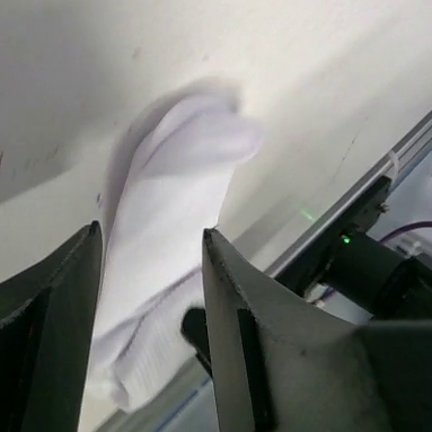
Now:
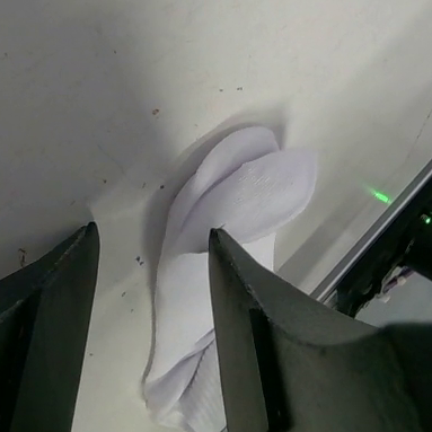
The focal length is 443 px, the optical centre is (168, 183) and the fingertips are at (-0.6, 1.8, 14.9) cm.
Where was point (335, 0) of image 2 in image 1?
[289, 4]
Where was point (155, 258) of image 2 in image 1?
[114, 201]
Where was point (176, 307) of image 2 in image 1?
[125, 263]
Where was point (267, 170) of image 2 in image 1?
[222, 121]
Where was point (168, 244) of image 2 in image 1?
[129, 185]
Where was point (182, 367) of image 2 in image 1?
[121, 329]
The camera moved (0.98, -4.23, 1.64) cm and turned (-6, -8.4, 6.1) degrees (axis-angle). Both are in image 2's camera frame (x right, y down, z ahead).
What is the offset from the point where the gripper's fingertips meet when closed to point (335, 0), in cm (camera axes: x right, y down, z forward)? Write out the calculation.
In image 1: (289, 4)
Lens distortion: small
Without the rotation = (289, 4) rotated by (6, 8.4, -6.1) degrees = (346, -81)
Shift in y = -81 - 0 = -81 px
Pixels from centre = -81 - 183 = -264 px
Depth = (focal length * move down - pixels from centre * move ahead) / shift = (443 * (-4.23) - (-264) * 1.64) / (-81) = (-1873.89 - (-432.96)) / (-81) = -1440.93 / (-81) = 17.8 cm
Right of the camera = (x - centre x) * depth / focal length = (335 - 168) * 17.8 / 443 = 6.7 cm
Down from the camera = (y - centre y) * depth / focal length = (0 - 183) * 17.8 / 443 = -7.4 cm
From the fingertips = (right, down, depth) - fingertips = (6.7, -7.4, 17.8) - (-0.6, 1.8, 14.9) = (7.3, -9.2, 2.9) cm
Would closing now pinch that exact spot? no
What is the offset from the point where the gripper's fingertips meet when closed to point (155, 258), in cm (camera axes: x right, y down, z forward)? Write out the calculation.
In image 1: (114, 201)
Lens distortion: small
Without the rotation = (114, 201) rotated by (6, 8.4, -6.1) degrees = (179, 157)
Shift in y = 157 - 258 = -101 px
Pixels from centre = 157 - 183 = -26 px
Depth = (focal length * move down - pixels from centre * move ahead) / shift = (443 * (-4.23) - (-26) * 1.64) / (-101) = (-1873.89 - (-42.64)) / (-101) = -1831.25 / (-101) = 18.1 cm
Right of the camera = (x - centre x) * depth / focal length = (155 - 168) * 18.1 / 443 = -0.5 cm
Down from the camera = (y - centre y) * depth / focal length = (258 - 183) * 18.1 / 443 = 3.1 cm
From the fingertips = (right, down, depth) - fingertips = (-0.5, 3.1, 18.1) - (-0.6, 1.8, 14.9) = (0.1, 1.3, 3.2) cm
Would closing now pinch that exact spot? no
